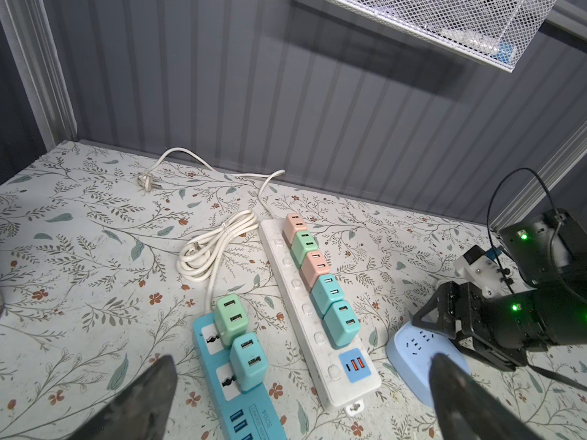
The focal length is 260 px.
The distance between the lens and point (429,201) is 30 inches.
The teal strip at (264,426) is at a depth of 10 inches.
The camera is separated from point (0,177) by 19 inches.
The scene depth at point (42,192) is 17 inches.
Point (248,423) lies at roughly 10 inches from the camera.
Seen from the camera, point (454,171) lies at a depth of 27 inches.
The camera sees point (347,322) at a depth of 12 inches.
Point (454,171) and the teal strip at (264,426) sit about 28 inches from each other.
